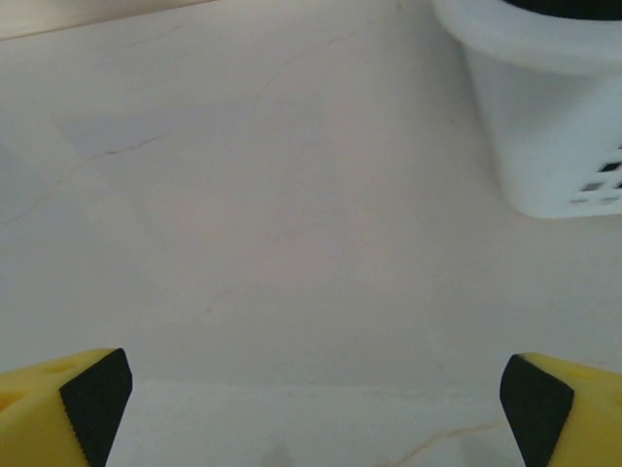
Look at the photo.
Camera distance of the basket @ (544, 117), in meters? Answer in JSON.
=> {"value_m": 0.116}
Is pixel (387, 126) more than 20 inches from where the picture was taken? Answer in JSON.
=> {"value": false}
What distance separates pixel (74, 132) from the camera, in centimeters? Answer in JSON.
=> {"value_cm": 30.1}
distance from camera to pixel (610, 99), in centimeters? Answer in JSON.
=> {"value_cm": 10.2}
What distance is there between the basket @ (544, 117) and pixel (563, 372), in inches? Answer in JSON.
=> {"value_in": 3.0}
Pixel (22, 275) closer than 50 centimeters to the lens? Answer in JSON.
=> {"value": true}
